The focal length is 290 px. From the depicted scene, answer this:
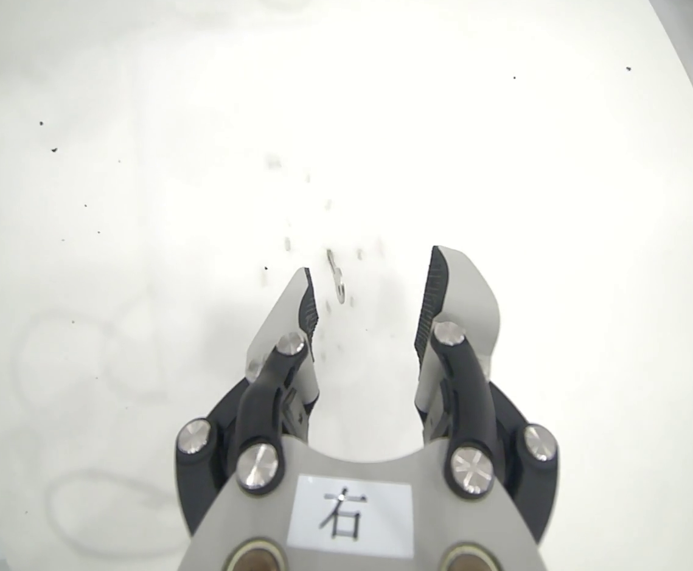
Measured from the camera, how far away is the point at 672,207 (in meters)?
0.19

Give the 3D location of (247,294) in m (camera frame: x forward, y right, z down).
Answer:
(0.167, -0.055, 0.004)

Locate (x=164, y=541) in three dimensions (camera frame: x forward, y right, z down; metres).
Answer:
(0.157, -0.100, 0.141)

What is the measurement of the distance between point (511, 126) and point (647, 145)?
11.3 cm

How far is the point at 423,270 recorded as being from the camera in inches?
6.82

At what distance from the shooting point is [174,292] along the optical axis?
165mm

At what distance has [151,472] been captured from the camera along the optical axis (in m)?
0.16

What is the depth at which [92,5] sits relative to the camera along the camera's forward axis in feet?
0.59

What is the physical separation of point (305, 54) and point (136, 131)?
119 mm

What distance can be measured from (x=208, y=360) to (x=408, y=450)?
122 mm

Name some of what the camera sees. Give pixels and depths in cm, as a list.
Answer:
- key (336,275): 17.0 cm

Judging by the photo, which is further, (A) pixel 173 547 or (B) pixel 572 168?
(B) pixel 572 168

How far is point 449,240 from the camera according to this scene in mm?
176

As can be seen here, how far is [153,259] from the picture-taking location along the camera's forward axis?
166 mm

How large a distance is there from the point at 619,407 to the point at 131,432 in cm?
29.4

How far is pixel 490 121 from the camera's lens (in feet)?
0.60

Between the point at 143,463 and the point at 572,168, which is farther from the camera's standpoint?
the point at 572,168
